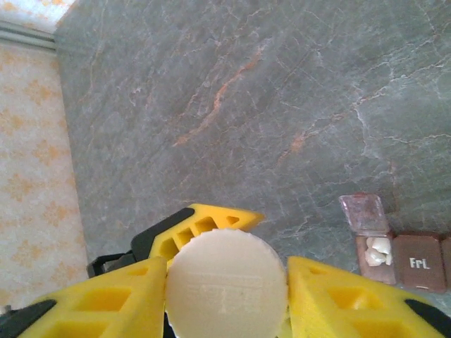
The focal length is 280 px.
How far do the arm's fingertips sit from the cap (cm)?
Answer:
Roughly 0.6 centimeters.
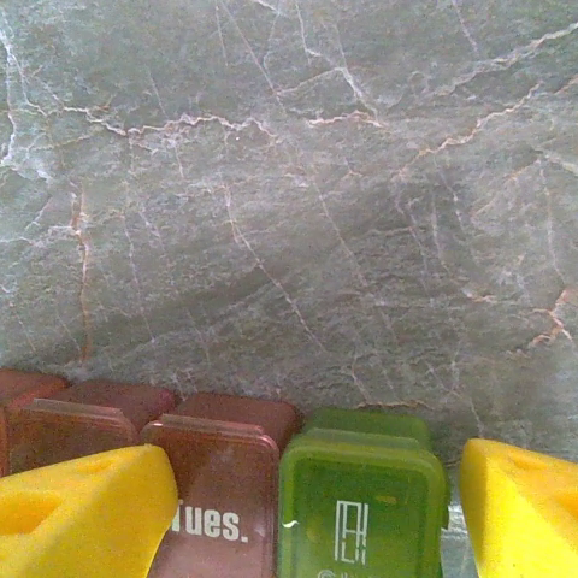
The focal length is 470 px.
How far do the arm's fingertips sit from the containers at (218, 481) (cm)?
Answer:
Roughly 1.8 centimeters.
